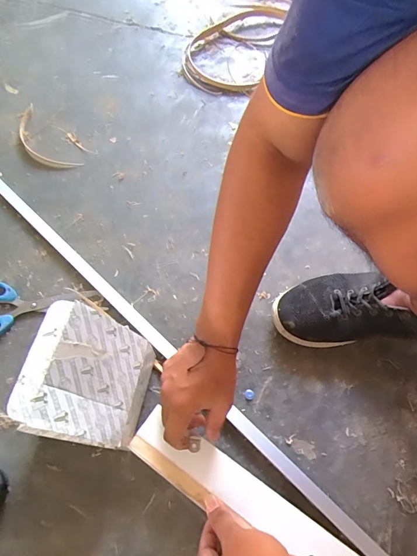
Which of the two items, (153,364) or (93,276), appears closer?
(153,364)

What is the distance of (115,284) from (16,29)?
2.480 feet

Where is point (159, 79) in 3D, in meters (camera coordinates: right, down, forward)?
(-0.111, -0.452, 0.807)

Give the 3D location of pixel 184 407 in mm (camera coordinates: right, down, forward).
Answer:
(-26, 136, 373)

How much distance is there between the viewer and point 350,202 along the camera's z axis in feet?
0.701

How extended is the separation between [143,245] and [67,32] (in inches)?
25.97

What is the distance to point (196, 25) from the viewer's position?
985mm

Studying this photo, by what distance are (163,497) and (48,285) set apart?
345mm

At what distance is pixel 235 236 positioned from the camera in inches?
13.97

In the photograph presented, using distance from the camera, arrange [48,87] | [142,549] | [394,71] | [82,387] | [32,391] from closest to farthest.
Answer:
[394,71]
[32,391]
[82,387]
[142,549]
[48,87]

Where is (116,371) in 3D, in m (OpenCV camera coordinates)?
(-0.102, 0.104, 0.393)

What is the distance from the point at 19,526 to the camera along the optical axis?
411mm

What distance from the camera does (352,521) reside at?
1.375ft

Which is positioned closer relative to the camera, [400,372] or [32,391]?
[32,391]

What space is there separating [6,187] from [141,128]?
280mm

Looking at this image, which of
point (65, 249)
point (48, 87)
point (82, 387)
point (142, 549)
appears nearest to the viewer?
point (82, 387)

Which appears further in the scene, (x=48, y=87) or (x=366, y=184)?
(x=48, y=87)

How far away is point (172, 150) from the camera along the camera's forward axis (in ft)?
2.300

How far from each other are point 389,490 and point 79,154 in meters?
0.729

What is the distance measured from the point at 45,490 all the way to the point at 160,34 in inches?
39.68

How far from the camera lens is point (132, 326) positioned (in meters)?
0.525

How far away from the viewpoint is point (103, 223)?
2.009ft

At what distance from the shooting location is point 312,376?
50.1 cm
